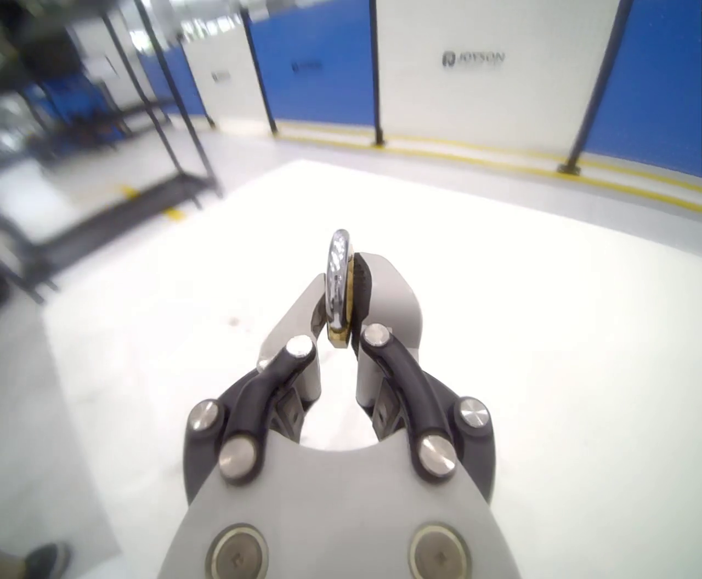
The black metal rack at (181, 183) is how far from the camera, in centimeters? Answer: The depth is 114.5 centimeters.
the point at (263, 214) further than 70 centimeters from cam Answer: No.
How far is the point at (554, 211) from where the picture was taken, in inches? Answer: Estimated at 53.1 inches.
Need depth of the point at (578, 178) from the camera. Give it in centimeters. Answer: I'd estimate 152.2 centimeters.
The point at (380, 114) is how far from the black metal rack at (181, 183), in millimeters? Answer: Somewhere around 1778 millimeters.
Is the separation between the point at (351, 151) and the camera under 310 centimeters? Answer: Yes.
